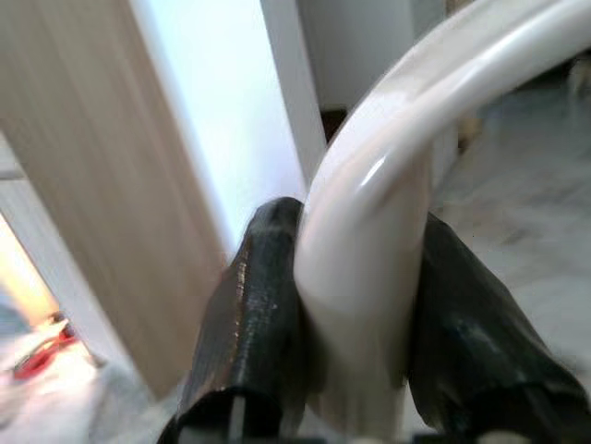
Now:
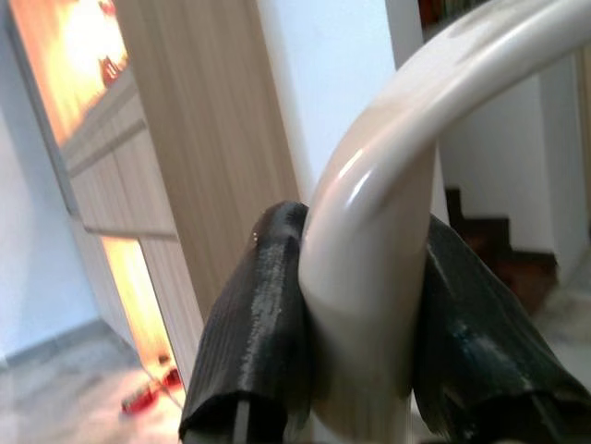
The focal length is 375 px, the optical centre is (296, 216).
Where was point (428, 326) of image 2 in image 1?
on the gripper
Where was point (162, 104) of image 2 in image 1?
out of view
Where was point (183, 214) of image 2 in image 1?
[26, 144]
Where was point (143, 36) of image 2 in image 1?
out of view
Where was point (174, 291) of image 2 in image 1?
[41, 237]
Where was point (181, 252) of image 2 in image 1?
[34, 189]
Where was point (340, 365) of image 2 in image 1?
on the gripper
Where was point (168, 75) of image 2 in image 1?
out of view
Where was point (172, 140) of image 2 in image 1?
out of view
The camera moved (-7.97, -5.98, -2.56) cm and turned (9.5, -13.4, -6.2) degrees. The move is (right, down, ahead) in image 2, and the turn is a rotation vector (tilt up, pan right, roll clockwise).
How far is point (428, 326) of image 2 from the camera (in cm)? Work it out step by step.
Same point in image 1: it moves with the camera, so can't triangulate
Estimated depth ≈ 6.0 cm
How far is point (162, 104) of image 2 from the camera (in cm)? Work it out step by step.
Same point in image 1: out of view, so can't triangulate
Estimated depth ≈ 97.5 cm
